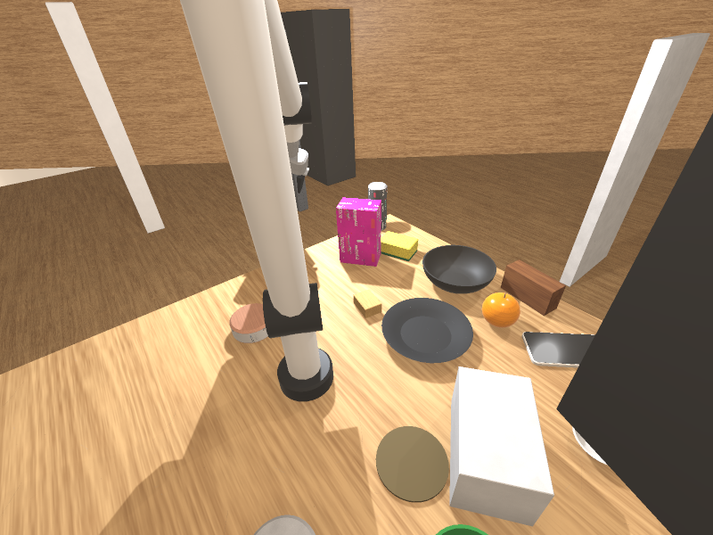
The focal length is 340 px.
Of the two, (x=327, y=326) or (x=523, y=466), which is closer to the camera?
(x=523, y=466)

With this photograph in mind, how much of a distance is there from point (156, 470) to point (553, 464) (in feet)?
1.807

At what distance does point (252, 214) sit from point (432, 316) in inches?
18.63

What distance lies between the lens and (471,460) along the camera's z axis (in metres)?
0.395

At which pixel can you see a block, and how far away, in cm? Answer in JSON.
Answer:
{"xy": [367, 303], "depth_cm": 71.5}

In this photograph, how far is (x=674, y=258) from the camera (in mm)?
250

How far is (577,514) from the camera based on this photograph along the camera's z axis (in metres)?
0.423

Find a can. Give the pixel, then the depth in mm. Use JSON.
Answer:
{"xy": [249, 324], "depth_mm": 664}

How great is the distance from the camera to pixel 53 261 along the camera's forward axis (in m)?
2.223

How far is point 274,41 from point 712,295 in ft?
1.403

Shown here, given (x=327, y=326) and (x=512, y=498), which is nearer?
(x=512, y=498)

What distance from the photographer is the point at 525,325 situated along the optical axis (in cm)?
68.2

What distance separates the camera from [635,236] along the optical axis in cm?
222.1

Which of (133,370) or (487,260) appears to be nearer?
(133,370)

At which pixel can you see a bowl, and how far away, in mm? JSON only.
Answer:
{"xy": [459, 268], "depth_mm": 833}

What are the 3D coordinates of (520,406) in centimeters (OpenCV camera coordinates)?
(21.3, 18.0, 44.7)

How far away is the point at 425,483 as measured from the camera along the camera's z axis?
454 millimetres

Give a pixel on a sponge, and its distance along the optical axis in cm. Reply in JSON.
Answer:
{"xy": [398, 245], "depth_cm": 86.8}

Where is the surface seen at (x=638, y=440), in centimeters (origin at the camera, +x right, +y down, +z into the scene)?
(25.3, 15.5, 30.9)

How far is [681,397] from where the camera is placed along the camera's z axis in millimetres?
267

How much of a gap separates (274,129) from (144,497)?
499mm
